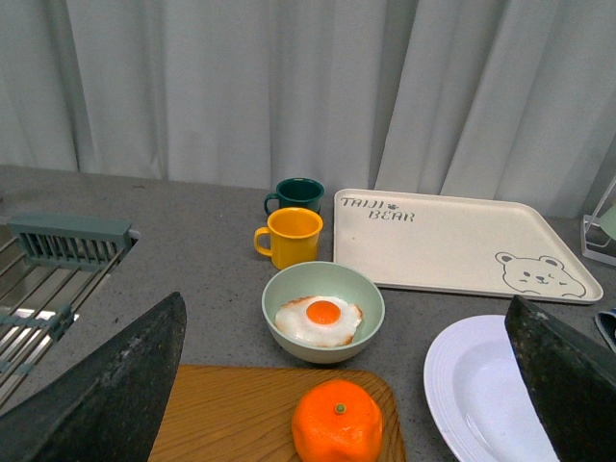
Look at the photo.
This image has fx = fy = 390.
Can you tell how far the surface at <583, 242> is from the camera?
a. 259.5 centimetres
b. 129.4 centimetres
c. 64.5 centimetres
c
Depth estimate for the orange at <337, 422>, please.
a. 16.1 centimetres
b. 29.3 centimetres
b
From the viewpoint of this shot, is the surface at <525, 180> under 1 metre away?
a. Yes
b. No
a
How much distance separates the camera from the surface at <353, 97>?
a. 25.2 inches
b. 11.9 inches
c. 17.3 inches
a
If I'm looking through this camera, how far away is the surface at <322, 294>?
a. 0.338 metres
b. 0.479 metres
b
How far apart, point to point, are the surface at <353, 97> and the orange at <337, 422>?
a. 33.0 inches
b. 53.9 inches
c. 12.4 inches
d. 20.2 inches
d
